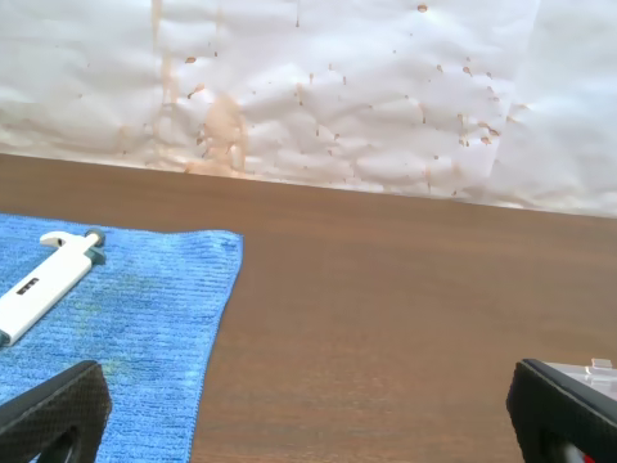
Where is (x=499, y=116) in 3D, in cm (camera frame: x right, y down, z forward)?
(26.1, -15.7, 57.4)

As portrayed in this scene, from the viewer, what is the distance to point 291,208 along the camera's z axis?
54.4cm

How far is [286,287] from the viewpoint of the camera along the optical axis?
1.321 feet

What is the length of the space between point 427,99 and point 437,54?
0.186 feet

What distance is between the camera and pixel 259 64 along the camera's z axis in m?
0.550

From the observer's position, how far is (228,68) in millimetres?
552

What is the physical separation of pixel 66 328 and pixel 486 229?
0.494 metres

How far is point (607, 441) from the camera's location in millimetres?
64

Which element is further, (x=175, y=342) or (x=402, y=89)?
(x=402, y=89)

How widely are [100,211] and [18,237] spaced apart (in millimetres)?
91

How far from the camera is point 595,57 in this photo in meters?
0.543

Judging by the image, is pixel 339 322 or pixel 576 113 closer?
pixel 339 322

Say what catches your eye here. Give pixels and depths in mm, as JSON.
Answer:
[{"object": "table", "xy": [359, 283], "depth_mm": 421}, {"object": "pipette", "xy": [31, 290], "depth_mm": 322}, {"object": "cloth", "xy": [153, 309], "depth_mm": 350}]

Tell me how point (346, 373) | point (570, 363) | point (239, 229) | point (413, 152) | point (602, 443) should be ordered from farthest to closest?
point (413, 152) → point (239, 229) → point (570, 363) → point (346, 373) → point (602, 443)

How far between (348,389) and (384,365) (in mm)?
40

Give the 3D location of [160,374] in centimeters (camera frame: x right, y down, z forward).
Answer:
(-10.6, 10.2, 29.3)

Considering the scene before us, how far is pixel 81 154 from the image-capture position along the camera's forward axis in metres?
0.606

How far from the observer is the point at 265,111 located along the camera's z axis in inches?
22.68
